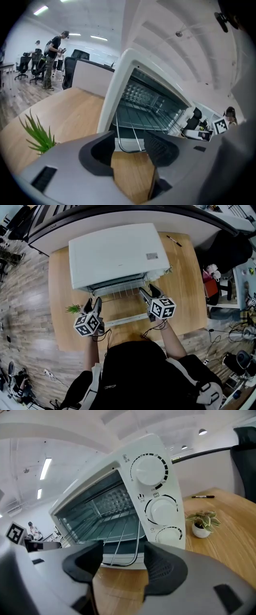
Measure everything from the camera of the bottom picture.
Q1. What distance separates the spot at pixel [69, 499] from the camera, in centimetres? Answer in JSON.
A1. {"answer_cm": 15.0}

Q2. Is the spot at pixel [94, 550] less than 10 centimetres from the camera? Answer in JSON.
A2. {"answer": true}

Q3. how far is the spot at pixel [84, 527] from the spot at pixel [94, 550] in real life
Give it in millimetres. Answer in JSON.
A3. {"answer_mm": 329}

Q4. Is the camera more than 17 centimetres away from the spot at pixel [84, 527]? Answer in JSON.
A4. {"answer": true}

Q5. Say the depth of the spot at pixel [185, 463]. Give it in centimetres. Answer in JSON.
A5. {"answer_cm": 32.3}

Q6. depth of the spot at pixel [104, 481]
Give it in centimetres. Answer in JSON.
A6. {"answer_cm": 13.5}

